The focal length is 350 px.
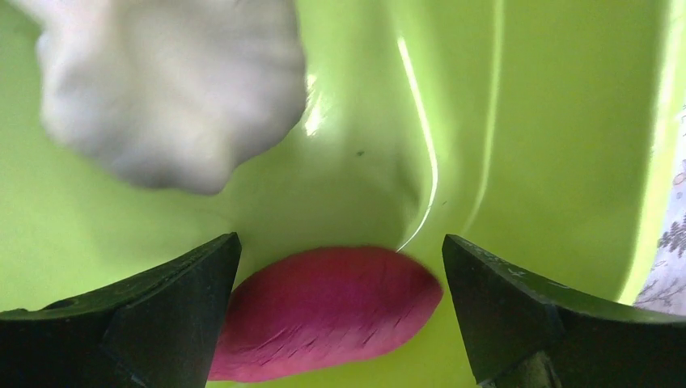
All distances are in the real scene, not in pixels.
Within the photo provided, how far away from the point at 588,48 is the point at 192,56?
0.328ft

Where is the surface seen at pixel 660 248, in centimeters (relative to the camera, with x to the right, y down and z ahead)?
(22.6, 3.6, 24.6)

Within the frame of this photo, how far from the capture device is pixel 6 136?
112mm

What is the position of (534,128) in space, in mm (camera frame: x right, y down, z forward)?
(61, -22, 112)

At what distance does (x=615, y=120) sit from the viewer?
3.40 inches

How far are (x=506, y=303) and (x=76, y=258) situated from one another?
0.155 m

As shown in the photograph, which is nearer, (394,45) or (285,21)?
(285,21)

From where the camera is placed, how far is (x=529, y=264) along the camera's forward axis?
0.136 meters

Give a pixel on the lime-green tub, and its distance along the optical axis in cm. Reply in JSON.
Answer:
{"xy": [550, 121], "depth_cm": 10.5}

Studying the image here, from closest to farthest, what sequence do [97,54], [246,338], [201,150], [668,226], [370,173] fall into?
[97,54], [201,150], [246,338], [370,173], [668,226]

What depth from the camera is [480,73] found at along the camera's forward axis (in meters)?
0.119

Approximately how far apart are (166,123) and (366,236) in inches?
4.07

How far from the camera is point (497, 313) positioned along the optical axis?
0.311 feet

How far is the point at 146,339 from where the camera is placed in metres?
0.080

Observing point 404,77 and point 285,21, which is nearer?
point 285,21

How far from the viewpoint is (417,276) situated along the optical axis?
0.459ft

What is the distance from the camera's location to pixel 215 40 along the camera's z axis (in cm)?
9.2

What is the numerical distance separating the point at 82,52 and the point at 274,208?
8.8 centimetres
